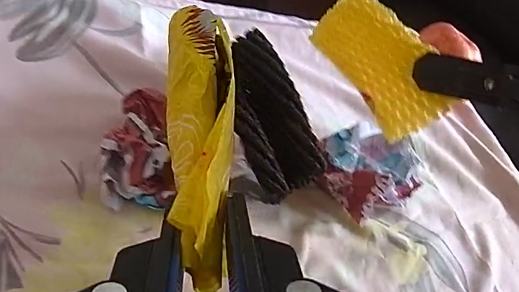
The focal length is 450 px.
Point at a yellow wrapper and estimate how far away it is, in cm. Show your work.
Pixel: (200, 128)
Edges: (169, 151), (234, 151)
Size in pixels = 234 - 169 = 65 px
Physical size ≈ 1.8 cm
Depth = focal length * physical size / size in pixels = 450 * 1.8 / 65 = 12.5 cm
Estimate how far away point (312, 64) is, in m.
0.39
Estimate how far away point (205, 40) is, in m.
0.14
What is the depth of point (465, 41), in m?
0.39
